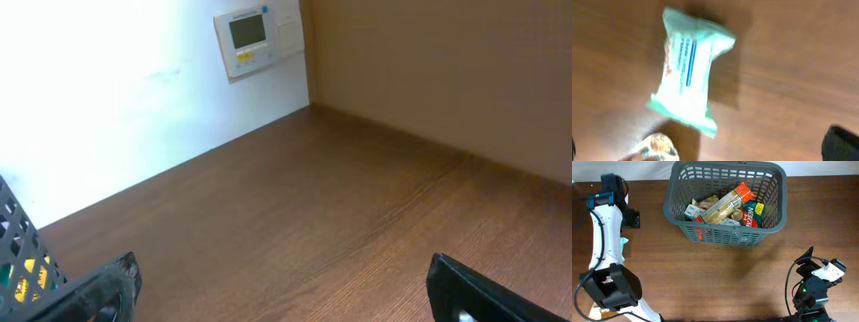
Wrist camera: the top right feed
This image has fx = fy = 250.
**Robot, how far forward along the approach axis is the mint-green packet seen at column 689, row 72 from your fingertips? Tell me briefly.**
Roughly 14.5 centimetres.

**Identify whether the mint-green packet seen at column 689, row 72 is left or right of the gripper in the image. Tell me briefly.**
left

